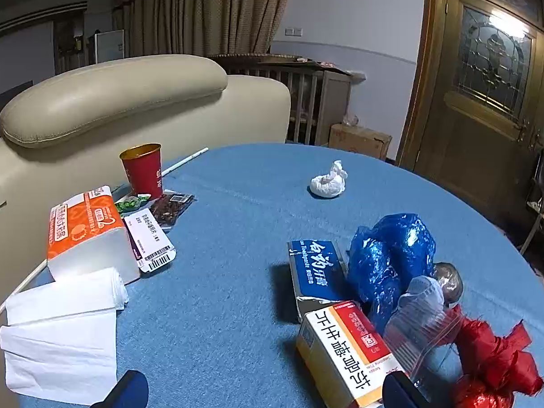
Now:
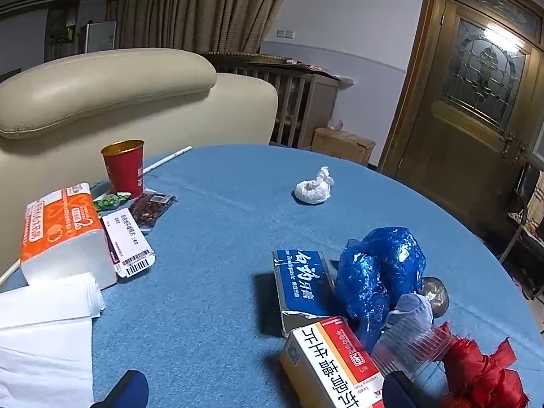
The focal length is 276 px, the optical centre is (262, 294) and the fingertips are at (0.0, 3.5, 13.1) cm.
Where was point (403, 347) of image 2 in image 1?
[415, 328]
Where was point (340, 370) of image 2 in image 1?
[352, 351]
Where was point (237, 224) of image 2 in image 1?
[254, 218]
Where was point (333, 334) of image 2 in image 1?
[346, 317]
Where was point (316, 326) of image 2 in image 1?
[329, 310]
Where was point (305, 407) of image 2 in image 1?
[320, 390]
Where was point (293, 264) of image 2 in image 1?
[308, 253]
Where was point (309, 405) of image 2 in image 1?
[324, 386]
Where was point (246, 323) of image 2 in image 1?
[264, 311]
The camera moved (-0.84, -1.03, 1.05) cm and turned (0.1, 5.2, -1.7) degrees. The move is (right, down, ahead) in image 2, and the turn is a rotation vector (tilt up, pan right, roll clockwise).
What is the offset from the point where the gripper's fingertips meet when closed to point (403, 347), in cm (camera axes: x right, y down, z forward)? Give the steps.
Match in image 1: (415, 328)
Lens distortion: significant, but it mostly cancels in the depth
With the camera's turn undone = (415, 328) rotated by (-0.1, -5.2, 1.7) degrees = (383, 331)
Parallax in x = 383 - 403 = -20 px
Pixels from centre = 383 - 262 = 121 px
Depth = (focal length × move right - pixels from centre × move ahead) / parallax = (276 × (-0.84) - 121 × 1.05) / (-20) = (-231.84 - 127.05) / (-20) = -358.89 / (-20) = 17.9 cm
Right of the camera ≈ 10.2 cm
Down from the camera ≈ 3.8 cm
From the fingertips = (right, down, depth) - fingertips = (10.2, 3.8, 17.9) - (0.0, 3.5, 13.1) = (10.2, 0.3, 4.8) cm
Between the fingers? no
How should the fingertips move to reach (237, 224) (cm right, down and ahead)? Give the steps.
Match in image 1: (254, 218)
Lens distortion: small
With the camera's turn undone = (254, 218) rotated by (-0.1, -5.2, 1.7) degrees = (231, 217)
Parallax in y = 217 - 224 = -7 px, too small to triangulate
Depth by eye ≈ 36.4 cm
Right of the camera ≈ -3.4 cm
Down from the camera ≈ -9.5 cm
From the fingertips = (right, down, depth) - fingertips = (-3.4, -9.5, 36.4) - (0.0, 3.5, 13.1) = (-3.4, -13.0, 23.3) cm
Between the fingers? no
